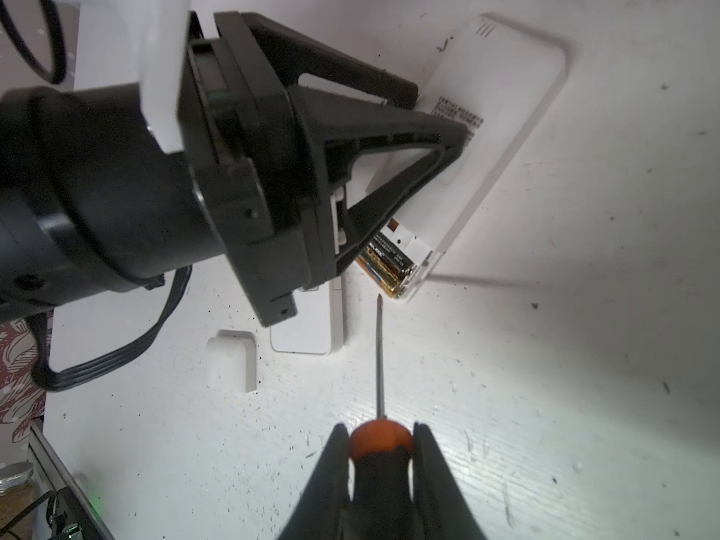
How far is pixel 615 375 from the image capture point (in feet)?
0.37

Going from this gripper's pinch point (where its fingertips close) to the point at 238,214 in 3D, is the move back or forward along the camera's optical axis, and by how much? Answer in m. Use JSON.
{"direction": "back", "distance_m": 0.021}

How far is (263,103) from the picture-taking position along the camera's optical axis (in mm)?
82

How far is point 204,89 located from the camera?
0.282ft

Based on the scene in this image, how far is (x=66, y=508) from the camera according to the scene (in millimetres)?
434

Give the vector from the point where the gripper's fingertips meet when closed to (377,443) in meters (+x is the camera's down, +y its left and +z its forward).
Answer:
(-0.006, 0.001, -0.013)

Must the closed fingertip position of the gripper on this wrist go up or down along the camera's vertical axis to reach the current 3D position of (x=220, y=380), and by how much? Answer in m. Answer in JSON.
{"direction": "down", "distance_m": 0.030}

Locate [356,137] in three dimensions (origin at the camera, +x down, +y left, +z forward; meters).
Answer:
(-0.036, 0.001, 0.089)

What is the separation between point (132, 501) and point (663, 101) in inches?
20.74

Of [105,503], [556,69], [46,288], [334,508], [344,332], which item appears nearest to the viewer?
[334,508]

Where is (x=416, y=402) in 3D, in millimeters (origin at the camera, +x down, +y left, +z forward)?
(66, -31, 160)

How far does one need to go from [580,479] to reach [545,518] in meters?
0.02

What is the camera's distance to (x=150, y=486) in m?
0.33

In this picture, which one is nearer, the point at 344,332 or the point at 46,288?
the point at 46,288

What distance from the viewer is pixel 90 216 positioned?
0.09 meters

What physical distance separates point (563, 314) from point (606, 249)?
1.16 inches

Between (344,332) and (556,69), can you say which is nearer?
(556,69)

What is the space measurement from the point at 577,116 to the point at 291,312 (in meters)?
0.14

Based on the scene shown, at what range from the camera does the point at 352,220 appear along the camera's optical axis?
128 mm

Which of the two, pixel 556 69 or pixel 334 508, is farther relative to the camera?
pixel 556 69

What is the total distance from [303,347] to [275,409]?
6.7cm

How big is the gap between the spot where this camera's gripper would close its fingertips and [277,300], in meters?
0.05

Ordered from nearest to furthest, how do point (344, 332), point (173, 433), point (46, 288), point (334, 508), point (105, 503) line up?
1. point (334, 508)
2. point (46, 288)
3. point (344, 332)
4. point (173, 433)
5. point (105, 503)

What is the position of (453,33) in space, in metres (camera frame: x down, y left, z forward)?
(-0.116, -0.049, 0.154)

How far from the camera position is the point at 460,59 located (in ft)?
0.44

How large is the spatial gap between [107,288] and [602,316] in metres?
0.18

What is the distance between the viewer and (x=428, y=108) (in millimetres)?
142
